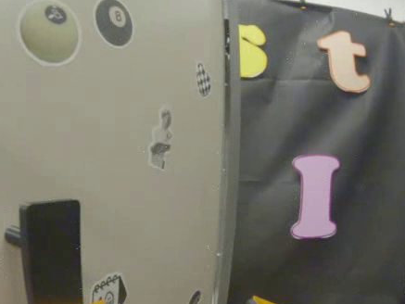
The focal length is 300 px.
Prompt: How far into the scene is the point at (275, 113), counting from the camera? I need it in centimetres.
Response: 97.5 centimetres

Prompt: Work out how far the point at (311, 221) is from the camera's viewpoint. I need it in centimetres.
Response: 93.3 centimetres

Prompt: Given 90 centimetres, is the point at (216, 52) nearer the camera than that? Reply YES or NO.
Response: YES

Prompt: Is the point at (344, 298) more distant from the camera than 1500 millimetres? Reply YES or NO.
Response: NO

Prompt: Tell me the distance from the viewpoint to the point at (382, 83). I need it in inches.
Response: 37.3 inches

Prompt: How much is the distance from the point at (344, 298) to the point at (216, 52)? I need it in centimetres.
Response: 103.0 centimetres

